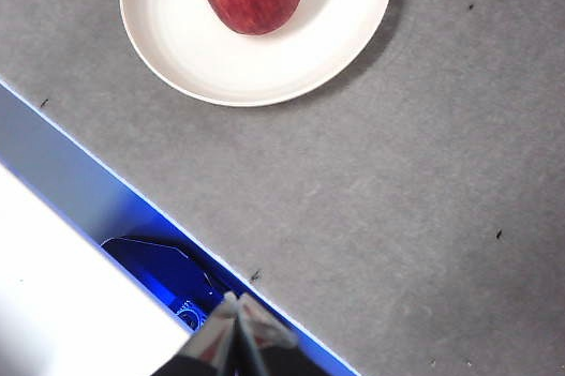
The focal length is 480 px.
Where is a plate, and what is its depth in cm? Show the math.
Location: (213, 63)
Edges: (128, 34), (372, 34)
Span in the image = 372 - 128 = 244 px
True span: about 17.9 cm
Depth = focal length * true span / span in the image = 480 * 17.9 / 244 = 35.2 cm
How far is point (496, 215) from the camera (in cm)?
31.9
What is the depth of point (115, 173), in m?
0.366
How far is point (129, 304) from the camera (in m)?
0.352
